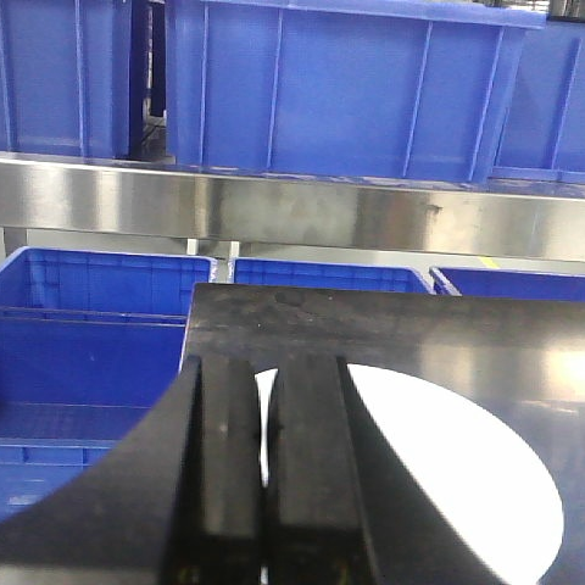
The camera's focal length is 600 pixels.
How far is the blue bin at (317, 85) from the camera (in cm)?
53.2
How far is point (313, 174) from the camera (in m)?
0.555
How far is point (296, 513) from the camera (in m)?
0.075
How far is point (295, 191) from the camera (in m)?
0.533
